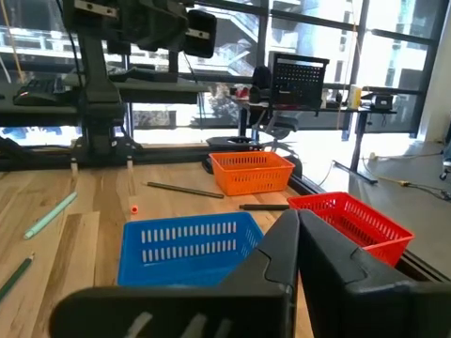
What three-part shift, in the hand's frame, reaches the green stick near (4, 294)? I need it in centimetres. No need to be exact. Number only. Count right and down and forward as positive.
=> -28, +17, +14
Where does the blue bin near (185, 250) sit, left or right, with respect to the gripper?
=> left
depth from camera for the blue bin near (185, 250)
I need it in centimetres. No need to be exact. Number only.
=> 37
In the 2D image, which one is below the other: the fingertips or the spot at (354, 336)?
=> the spot at (354, 336)
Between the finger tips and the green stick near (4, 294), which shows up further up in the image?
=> the finger tips
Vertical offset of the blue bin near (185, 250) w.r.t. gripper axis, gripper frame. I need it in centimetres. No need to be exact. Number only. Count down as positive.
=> +17
